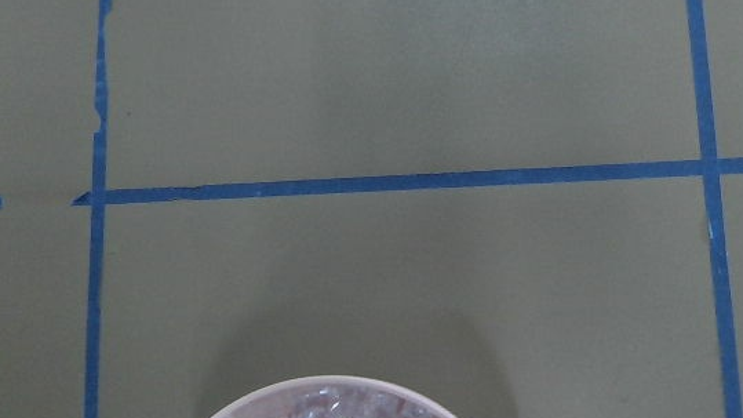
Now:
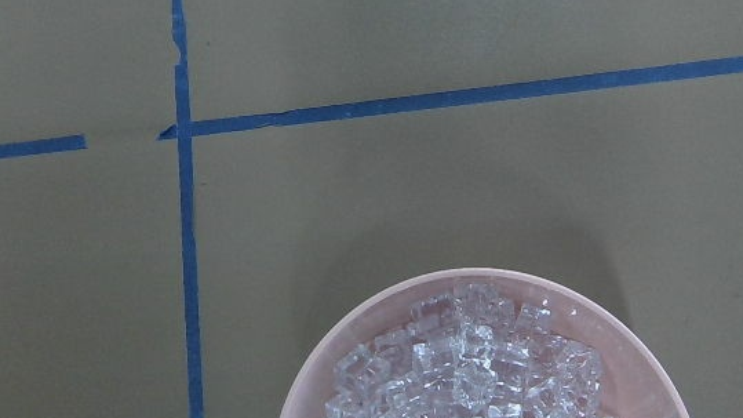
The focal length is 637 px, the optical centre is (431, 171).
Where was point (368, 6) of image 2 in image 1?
[287, 87]
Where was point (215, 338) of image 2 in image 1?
[112, 409]
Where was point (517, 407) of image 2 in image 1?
out of view
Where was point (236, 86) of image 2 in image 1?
[152, 157]
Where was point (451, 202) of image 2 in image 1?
[353, 287]
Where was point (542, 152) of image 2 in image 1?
[444, 244]
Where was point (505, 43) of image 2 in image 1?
[416, 133]
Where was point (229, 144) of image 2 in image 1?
[141, 214]
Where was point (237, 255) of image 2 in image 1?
[140, 327]
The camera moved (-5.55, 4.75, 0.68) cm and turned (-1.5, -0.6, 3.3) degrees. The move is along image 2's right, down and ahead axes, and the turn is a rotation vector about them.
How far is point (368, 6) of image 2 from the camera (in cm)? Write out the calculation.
Match in image 1: (287, 87)
Lens distortion: small
Corrected for the turn = (287, 87) rotated by (1.5, 0.6, -3.3) degrees = (288, 78)
Parallax in x = 288 - 368 = -80 px
Pixels from centre = 288 - 431 = -143 px
Depth = (focal length · move right - pixels from centre · move ahead) / parallax = (637 · (-5.55) - (-143) · 0.68) / (-80) = (-3535.35 - (-97.24)) / (-80) = -3438.11 / (-80) = 43.0 cm
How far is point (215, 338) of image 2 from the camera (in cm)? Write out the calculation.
Match in image 1: (112, 409)
Lens distortion: small
Corrected for the turn = (112, 409) rotated by (1.5, 0.6, -3.3) degrees = (137, 406)
Parallax in x = 137 - 215 = -78 px
Pixels from centre = 137 - 431 = -294 px
Depth = (focal length · move right - pixels from centre · move ahead) / parallax = (637 · (-5.55) - (-294) · 0.68) / (-78) = (-3535.35 - (-199.92)) / (-78) = -3335.43 / (-78) = 42.8 cm
